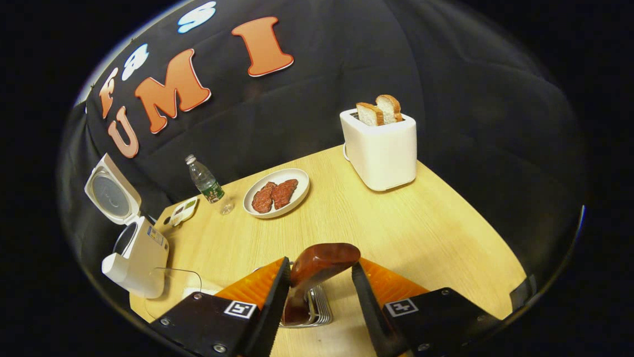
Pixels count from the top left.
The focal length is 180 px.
* **the wooden table @ <406, 228> distance to camera:** 279 mm
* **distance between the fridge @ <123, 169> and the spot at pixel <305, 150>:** not found
* **the spot at pixel <333, 142> z distance from camera:** 685 mm
